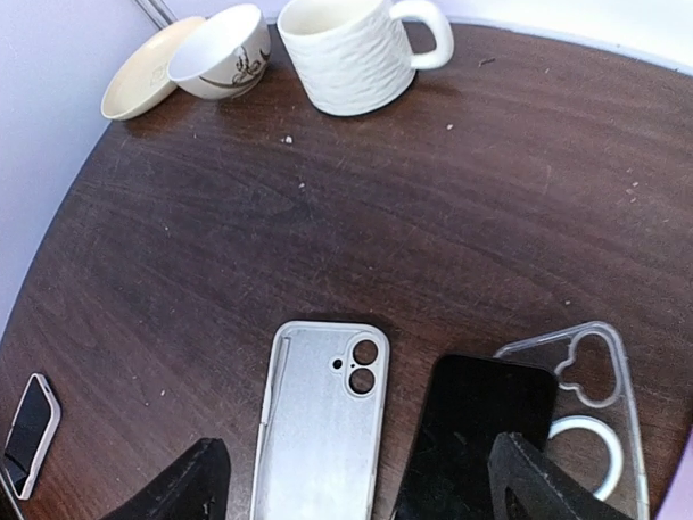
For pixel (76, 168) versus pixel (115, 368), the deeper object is pixel (76, 168).
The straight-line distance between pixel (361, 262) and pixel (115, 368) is 24.3 cm.
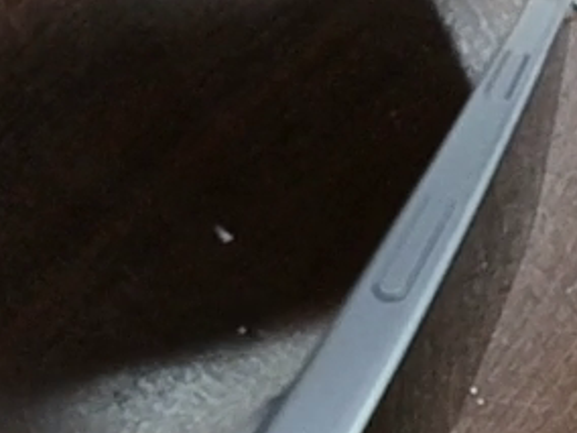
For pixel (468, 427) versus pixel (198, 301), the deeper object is pixel (468, 427).
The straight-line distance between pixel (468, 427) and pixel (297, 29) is 12.3 cm.
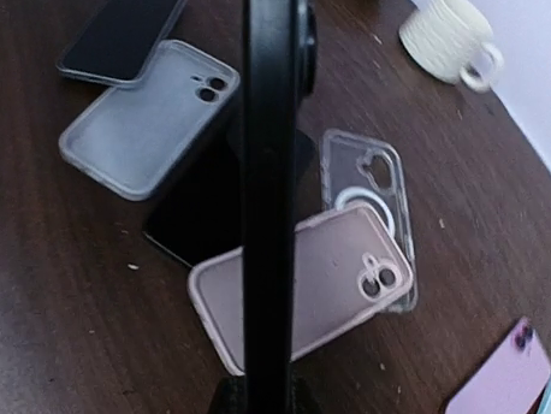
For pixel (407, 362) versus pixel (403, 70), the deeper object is pixel (403, 70).
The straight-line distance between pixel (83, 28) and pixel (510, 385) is 48.4 cm.
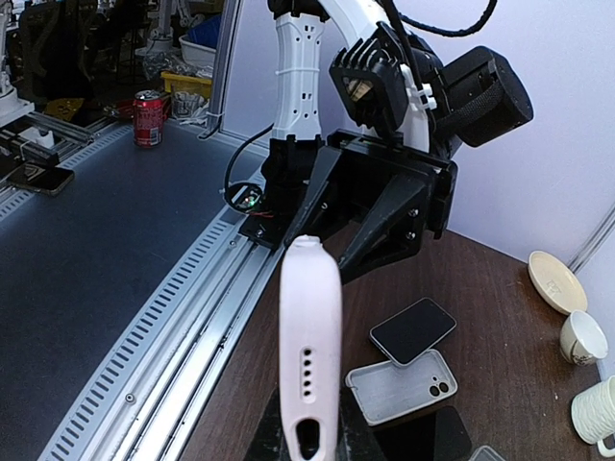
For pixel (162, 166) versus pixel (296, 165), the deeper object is pixel (162, 166).
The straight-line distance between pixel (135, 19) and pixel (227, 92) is 257.7 cm.
